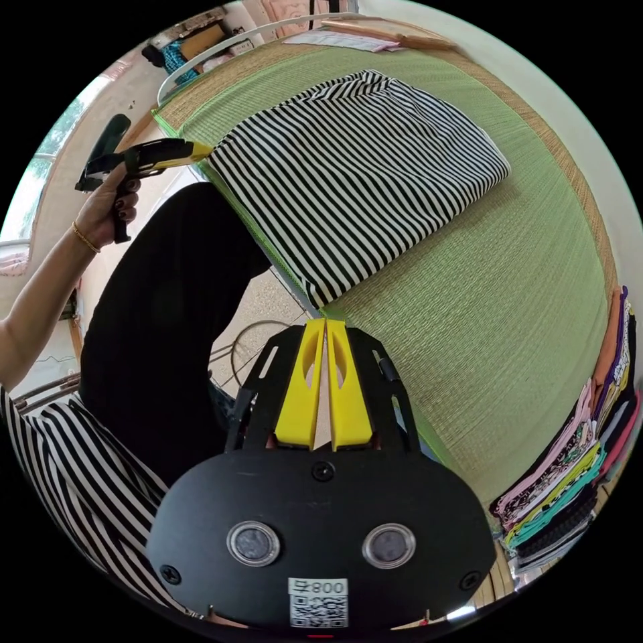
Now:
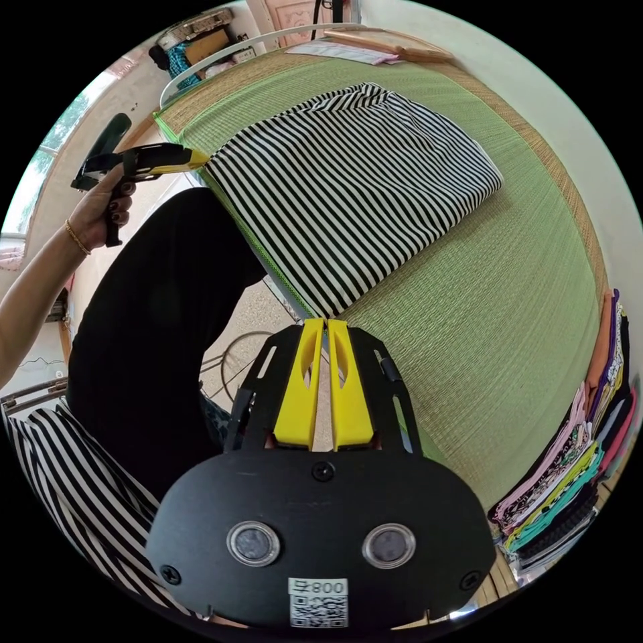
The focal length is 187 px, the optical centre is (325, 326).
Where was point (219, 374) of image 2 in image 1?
[229, 363]
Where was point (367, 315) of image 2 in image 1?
[370, 305]
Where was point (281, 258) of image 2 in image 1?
[285, 249]
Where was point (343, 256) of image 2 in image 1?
[345, 245]
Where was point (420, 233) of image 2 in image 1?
[423, 221]
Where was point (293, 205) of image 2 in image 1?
[294, 196]
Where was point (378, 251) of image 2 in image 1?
[379, 239]
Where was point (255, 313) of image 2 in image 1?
[263, 303]
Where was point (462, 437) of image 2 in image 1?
[464, 429]
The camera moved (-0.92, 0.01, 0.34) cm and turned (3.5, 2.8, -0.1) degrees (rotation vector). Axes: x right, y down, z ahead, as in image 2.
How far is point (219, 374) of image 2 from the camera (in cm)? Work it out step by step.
Same point in image 1: (229, 363)
Lens distortion: too large to triangulate
Depth by eye: about 101.7 cm
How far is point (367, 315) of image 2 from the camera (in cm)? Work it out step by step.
Same point in image 1: (370, 305)
Lens distortion: small
Without the rotation = (370, 305) rotated by (-3.5, -2.8, 0.1) degrees = (360, 317)
Disparity in x = 360 - 367 = -7 px, too small to triangulate
Depth by eye: about 25.3 cm
